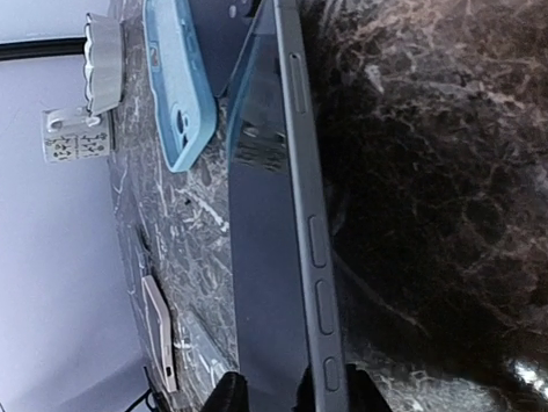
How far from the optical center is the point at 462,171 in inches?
3.20

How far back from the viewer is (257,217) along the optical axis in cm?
12.8

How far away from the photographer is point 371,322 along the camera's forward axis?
11.7 centimetres

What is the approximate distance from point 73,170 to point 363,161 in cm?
79.9

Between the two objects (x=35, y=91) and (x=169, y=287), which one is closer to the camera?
(x=169, y=287)

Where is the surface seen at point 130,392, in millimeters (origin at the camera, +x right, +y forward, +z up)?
(-327, 794, -422)

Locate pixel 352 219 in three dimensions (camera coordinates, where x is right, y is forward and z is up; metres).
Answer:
(0.024, 0.118, -0.004)

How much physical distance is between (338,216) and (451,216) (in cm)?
4.3

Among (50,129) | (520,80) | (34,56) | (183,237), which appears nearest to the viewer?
(520,80)

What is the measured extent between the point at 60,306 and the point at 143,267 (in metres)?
0.408

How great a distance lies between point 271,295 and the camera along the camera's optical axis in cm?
11.7

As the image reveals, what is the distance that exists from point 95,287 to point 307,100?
81.0 centimetres

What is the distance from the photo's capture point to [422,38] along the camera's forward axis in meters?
0.084

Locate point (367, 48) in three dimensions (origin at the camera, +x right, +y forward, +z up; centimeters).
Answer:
(2.5, 10.0, 4.3)

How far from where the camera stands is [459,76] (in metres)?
0.077

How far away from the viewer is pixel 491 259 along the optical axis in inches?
3.04

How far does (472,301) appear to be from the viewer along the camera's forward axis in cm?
8.3

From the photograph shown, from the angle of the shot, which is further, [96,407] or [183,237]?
[96,407]

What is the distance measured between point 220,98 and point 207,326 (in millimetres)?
166

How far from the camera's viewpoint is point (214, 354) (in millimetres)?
273

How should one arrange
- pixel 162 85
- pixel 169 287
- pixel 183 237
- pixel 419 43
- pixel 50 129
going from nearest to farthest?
pixel 419 43 → pixel 162 85 → pixel 183 237 → pixel 169 287 → pixel 50 129

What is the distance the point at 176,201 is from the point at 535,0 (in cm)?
27.2

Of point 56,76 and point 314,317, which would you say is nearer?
point 314,317
